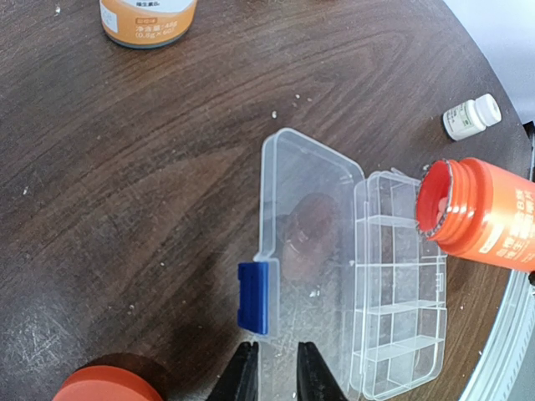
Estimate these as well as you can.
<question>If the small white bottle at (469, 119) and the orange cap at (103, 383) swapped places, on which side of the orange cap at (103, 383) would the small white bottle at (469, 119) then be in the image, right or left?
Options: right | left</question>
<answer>left</answer>
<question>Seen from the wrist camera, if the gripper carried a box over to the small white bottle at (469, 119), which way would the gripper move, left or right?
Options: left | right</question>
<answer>right</answer>
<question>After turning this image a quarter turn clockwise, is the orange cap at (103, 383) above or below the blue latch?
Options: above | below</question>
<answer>above</answer>
